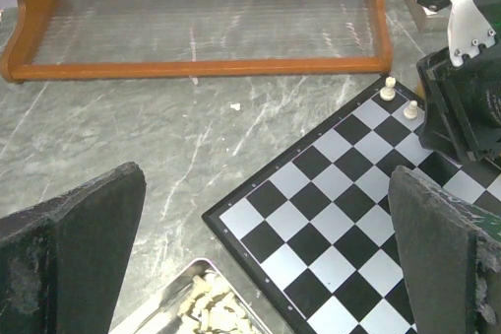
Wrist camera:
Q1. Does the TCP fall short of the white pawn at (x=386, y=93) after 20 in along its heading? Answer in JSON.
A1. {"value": false}

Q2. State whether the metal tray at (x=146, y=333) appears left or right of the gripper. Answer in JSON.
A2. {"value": "left"}

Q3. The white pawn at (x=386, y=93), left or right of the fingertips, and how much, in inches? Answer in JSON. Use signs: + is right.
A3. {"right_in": 4.9}

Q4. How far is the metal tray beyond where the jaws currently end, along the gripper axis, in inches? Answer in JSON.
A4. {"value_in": 0.3}

